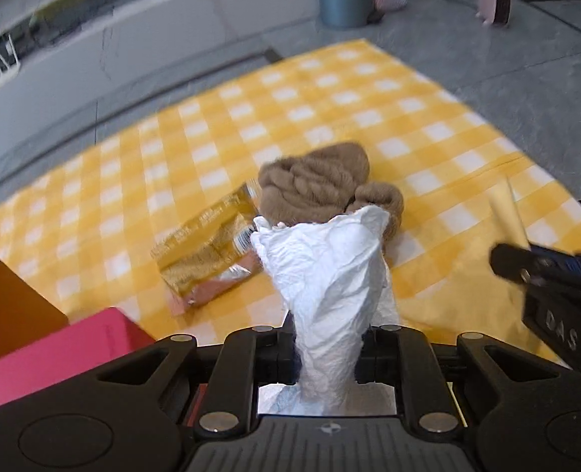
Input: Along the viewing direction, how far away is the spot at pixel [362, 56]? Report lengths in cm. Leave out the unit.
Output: 49.9
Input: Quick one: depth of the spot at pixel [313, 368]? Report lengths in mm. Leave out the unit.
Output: 108
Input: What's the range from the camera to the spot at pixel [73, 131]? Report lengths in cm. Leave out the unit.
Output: 130.8
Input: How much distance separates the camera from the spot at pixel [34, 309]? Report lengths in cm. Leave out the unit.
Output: 26.7
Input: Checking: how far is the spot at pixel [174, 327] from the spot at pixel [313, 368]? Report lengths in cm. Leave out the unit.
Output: 21.7
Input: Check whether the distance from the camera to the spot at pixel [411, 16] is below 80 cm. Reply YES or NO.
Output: NO
